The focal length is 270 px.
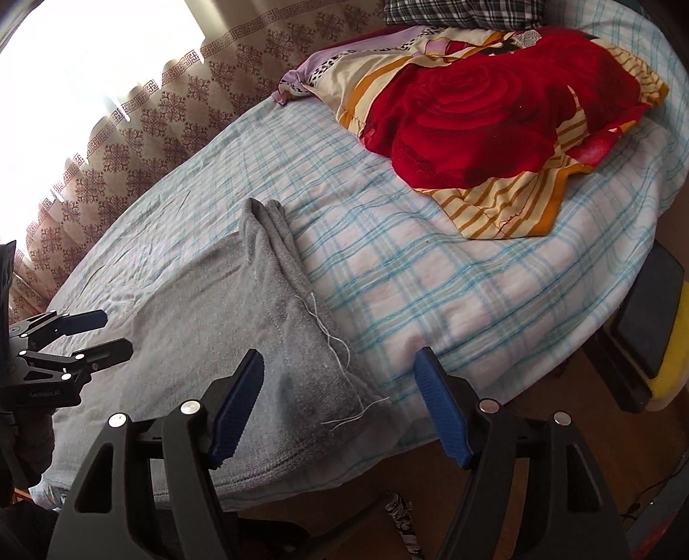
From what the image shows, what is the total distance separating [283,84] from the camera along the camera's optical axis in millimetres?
456

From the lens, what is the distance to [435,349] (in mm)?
115

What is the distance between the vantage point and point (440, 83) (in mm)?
172

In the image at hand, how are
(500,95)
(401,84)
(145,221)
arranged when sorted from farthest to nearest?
1. (145,221)
2. (401,84)
3. (500,95)

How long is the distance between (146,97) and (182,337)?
0.98 m

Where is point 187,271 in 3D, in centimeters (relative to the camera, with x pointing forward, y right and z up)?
(25.8, -16.8, 0.9)

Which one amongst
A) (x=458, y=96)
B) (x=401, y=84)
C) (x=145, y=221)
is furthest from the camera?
(x=145, y=221)

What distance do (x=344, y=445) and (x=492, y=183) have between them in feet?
0.57

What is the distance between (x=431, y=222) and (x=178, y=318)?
23.6 cm

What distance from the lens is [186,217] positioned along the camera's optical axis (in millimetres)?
397

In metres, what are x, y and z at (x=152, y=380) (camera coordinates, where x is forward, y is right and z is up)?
(0.182, -0.167, -0.087)

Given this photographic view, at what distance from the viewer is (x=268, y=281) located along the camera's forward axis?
6.57 inches

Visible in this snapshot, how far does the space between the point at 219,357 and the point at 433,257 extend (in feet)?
0.50

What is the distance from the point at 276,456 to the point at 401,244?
136 mm

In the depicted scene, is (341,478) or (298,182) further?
(298,182)

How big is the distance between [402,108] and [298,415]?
237 millimetres

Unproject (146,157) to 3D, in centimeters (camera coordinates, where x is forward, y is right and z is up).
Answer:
(71.5, -70.9, 44.4)

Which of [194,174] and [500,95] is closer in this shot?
[500,95]

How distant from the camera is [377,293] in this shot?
154 mm

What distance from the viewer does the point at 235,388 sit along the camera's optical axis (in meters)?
0.08

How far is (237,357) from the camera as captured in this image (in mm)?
160

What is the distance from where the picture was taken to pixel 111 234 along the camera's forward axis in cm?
59.2

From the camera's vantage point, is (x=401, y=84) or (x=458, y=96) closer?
(x=458, y=96)
